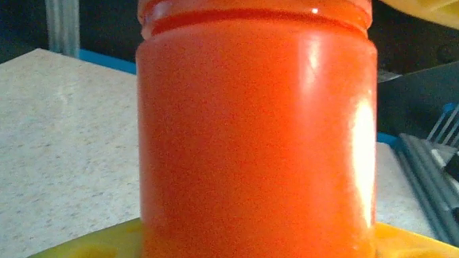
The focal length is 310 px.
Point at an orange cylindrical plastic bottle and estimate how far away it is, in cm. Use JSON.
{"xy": [256, 56], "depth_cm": 5.0}
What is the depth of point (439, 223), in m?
0.454
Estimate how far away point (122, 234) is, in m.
0.074
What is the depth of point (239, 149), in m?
0.052
